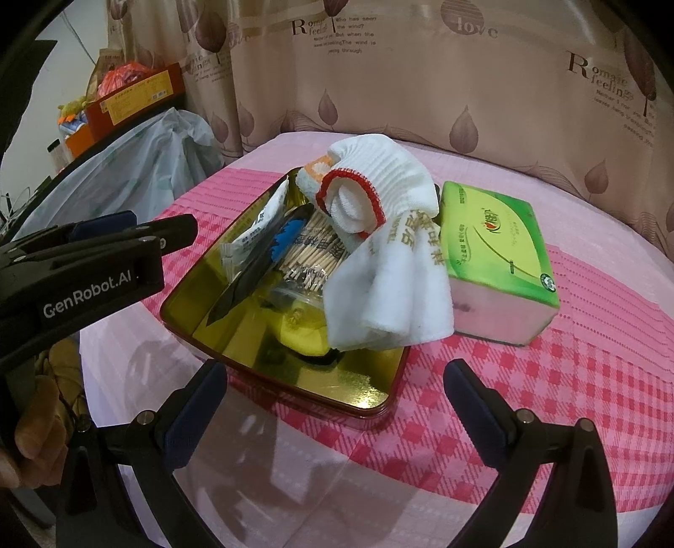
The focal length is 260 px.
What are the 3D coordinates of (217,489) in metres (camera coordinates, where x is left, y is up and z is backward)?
(0.080, -0.140, -0.123)

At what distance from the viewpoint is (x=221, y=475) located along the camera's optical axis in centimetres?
13.0

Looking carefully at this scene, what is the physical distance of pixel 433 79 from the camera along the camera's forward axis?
1.048ft

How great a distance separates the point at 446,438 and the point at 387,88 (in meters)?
0.523

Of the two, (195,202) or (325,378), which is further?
(195,202)

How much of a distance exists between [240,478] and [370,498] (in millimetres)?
86

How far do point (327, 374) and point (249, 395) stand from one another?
0.061m

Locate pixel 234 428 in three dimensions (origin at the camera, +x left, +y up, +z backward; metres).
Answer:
(0.072, -0.101, -0.154)

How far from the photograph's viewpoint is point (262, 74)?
43.1 centimetres

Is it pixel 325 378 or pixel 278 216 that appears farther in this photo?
pixel 278 216

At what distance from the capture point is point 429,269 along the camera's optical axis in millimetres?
117

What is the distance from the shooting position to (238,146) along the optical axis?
586mm

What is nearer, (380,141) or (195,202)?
(380,141)

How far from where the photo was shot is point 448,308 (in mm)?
117

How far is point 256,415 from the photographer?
0.160 m

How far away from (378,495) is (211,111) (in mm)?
776

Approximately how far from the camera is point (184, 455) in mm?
60

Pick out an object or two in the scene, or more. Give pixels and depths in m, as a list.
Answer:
- green tissue pack [497,245]: 0.157 m
- white sachet [257,228]: 0.213 m
- red cuff [375,186]: 0.144 m
- gold tin tray [236,321]: 0.213 m
- white hotel cloth [392,291]: 0.108 m
